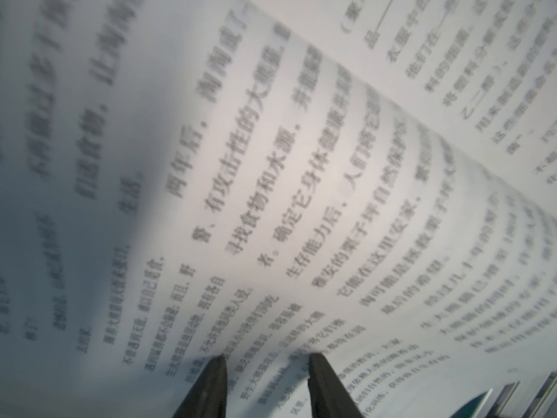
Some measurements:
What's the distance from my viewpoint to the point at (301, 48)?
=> About 6.4 centimetres from the camera.
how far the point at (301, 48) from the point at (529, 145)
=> It's about 9.4 centimetres.
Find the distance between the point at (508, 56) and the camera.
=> I'd say 8.7 centimetres.
